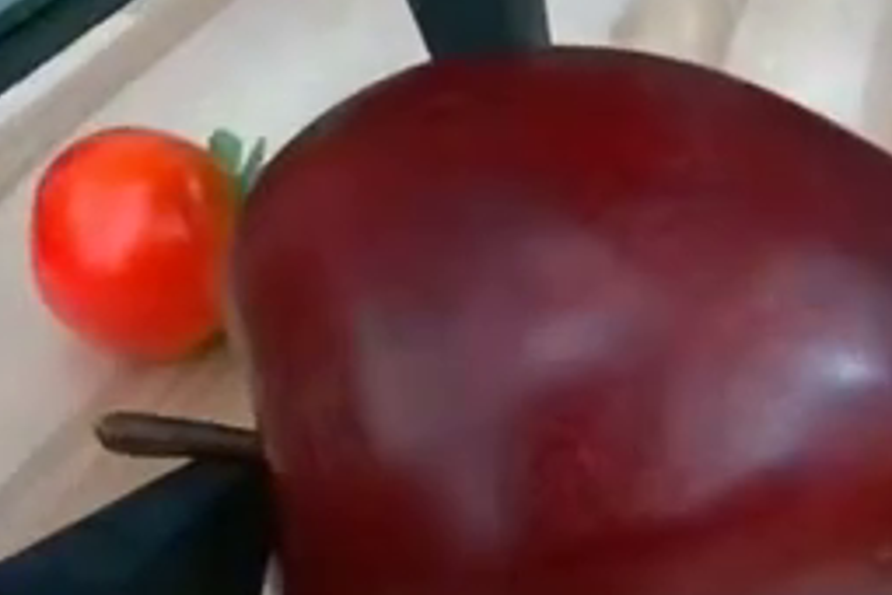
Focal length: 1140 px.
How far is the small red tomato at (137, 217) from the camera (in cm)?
16.0
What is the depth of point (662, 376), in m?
0.08
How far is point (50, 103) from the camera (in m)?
0.22
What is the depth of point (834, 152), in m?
0.10
